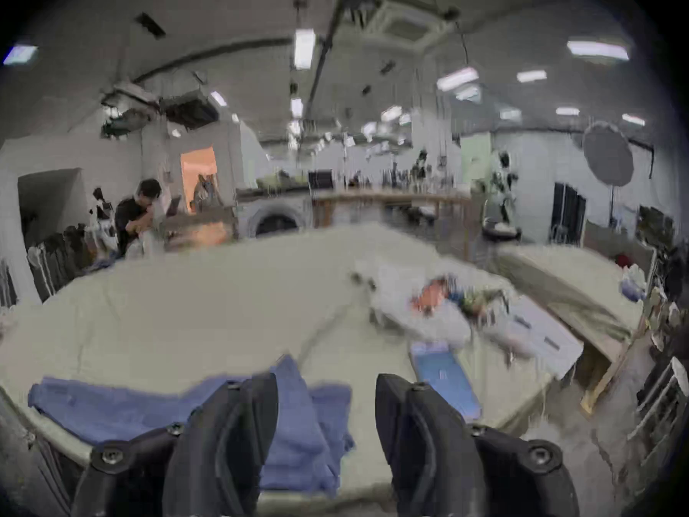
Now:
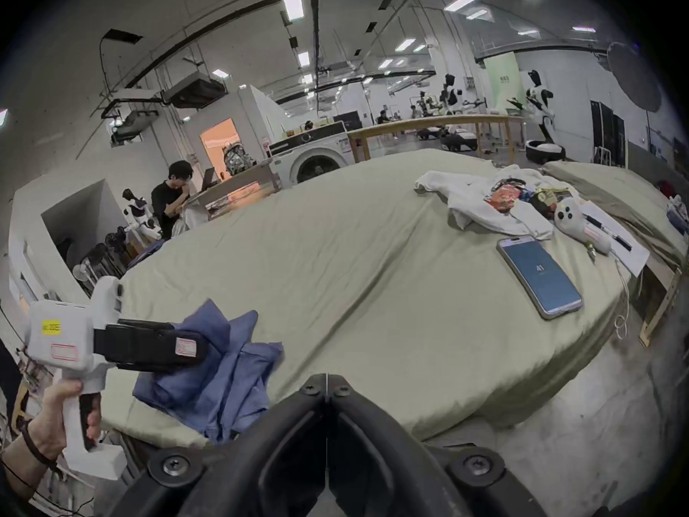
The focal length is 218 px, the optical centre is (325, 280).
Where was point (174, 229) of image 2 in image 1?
[130, 248]
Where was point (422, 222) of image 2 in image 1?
[344, 315]
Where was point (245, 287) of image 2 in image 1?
[174, 345]
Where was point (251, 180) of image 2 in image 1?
[212, 220]
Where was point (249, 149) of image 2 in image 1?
[222, 183]
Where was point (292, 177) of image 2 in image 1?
[250, 229]
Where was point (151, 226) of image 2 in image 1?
[111, 235]
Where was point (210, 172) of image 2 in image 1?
[177, 200]
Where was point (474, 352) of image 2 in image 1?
[356, 450]
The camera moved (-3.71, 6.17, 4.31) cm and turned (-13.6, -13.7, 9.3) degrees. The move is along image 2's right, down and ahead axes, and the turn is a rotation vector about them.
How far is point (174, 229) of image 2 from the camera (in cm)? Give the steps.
In image 1: (130, 248)
Lens distortion: too large to triangulate
Depth by eye ≈ 173.3 cm
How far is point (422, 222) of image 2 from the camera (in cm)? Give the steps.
In image 1: (344, 315)
Lens distortion: too large to triangulate
Depth by eye ≈ 38.0 cm
